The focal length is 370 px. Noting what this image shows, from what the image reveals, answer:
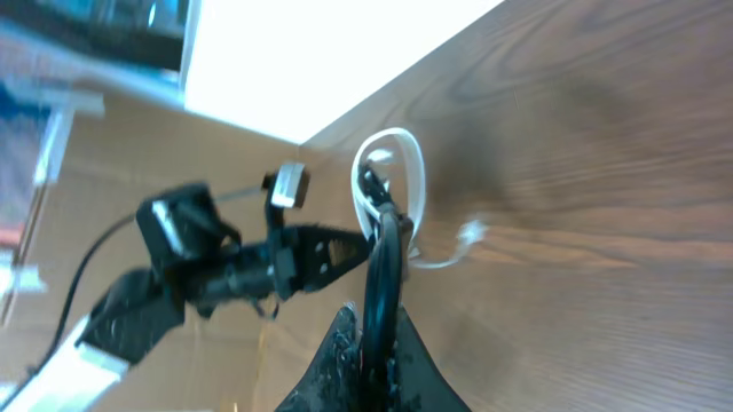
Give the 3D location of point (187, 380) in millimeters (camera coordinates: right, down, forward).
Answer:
(-468, 470, 982)

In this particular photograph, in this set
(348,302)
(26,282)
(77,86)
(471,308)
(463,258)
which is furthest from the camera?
(77,86)

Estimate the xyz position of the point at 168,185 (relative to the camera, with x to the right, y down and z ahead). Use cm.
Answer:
(-53.4, -5.0, 101.9)

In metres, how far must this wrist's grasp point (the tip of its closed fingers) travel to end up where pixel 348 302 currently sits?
0.607

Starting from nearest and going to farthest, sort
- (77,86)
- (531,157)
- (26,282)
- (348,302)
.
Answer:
(531,157) → (348,302) → (26,282) → (77,86)

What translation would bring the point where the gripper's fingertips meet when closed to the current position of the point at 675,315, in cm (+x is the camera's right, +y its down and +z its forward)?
(22.3, 4.5, 16.8)

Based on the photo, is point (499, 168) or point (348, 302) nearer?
point (499, 168)

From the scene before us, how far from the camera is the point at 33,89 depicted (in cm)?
91.2

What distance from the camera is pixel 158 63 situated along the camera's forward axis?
95.2 cm

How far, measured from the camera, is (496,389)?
37.6 centimetres

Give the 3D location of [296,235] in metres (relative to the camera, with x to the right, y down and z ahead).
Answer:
(-0.062, 0.029, 0.347)

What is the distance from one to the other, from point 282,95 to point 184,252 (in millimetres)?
618

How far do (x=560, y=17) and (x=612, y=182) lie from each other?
0.206 meters

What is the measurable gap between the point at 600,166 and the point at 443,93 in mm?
288

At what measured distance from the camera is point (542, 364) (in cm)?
34.1

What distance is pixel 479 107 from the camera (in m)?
0.493

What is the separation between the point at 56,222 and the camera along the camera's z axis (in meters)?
0.910

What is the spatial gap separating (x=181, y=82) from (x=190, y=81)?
0.040 meters

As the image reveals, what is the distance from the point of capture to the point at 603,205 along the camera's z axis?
325 millimetres

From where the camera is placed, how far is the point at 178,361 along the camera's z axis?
977 mm

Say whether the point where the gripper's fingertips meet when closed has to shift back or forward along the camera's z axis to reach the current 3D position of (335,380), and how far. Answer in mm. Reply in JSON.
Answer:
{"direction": "back", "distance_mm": 36}

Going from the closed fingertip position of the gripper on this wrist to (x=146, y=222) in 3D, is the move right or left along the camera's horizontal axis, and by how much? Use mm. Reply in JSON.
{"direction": "left", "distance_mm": 196}

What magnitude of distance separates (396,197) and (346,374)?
560 millimetres

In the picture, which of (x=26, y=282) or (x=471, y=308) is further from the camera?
(x=26, y=282)

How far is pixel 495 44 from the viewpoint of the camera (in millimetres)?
491

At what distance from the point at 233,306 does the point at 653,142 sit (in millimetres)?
1026

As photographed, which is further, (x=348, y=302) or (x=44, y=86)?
(x=44, y=86)
